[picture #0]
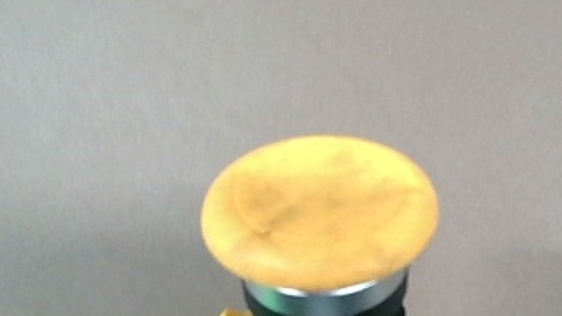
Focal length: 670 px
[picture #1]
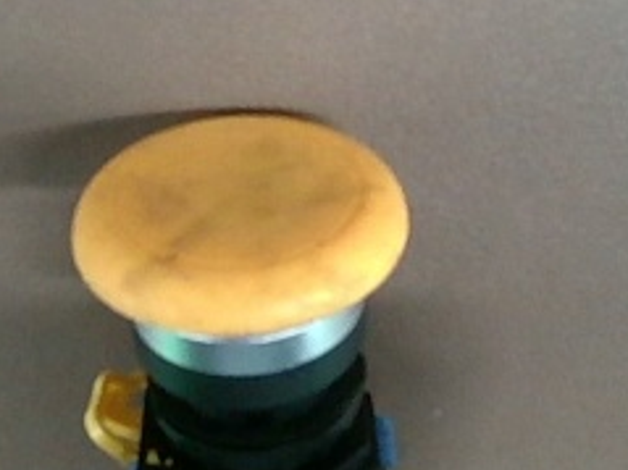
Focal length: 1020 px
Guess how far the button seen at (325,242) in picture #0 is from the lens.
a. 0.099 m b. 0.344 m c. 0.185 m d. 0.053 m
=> a.
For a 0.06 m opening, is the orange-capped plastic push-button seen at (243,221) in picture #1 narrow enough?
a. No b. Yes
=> b.
